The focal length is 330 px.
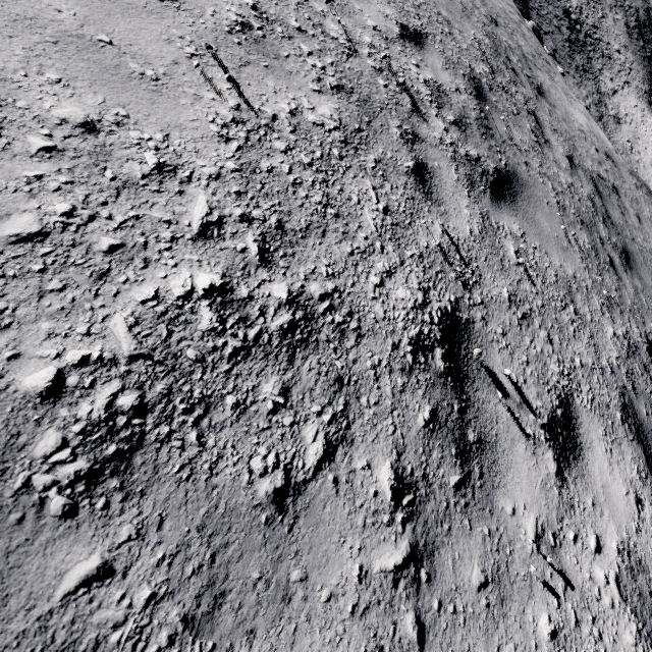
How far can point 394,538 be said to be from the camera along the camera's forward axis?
1238 mm

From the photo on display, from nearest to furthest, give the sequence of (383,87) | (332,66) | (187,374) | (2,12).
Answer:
(187,374) → (2,12) → (332,66) → (383,87)

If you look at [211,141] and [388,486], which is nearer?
[388,486]

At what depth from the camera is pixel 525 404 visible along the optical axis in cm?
203

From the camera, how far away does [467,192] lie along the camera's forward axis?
274 centimetres

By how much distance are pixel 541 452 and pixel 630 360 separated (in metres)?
2.41

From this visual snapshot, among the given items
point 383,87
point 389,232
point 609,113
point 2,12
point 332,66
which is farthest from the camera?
point 609,113

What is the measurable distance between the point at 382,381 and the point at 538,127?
6.10 metres

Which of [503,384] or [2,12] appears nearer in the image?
[2,12]

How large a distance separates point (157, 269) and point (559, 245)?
4002 millimetres

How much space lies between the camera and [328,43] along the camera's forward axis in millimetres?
2434

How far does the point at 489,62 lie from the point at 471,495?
21.0 ft

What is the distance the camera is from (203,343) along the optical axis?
112 centimetres

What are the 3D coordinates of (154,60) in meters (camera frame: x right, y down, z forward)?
(-0.78, -1.20, 1.47)

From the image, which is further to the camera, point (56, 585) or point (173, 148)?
point (173, 148)

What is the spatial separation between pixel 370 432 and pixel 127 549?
0.87 metres

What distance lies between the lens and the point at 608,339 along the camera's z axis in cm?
325

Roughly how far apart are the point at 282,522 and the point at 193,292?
32.7 inches

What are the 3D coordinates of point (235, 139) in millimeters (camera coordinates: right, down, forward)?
(-431, -894, 1559)

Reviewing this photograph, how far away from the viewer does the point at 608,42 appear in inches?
1756

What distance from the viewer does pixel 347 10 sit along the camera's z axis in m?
2.86

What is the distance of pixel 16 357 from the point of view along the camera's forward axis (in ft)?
2.81

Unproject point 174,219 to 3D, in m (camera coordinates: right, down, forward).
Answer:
(-0.57, -0.40, 1.23)
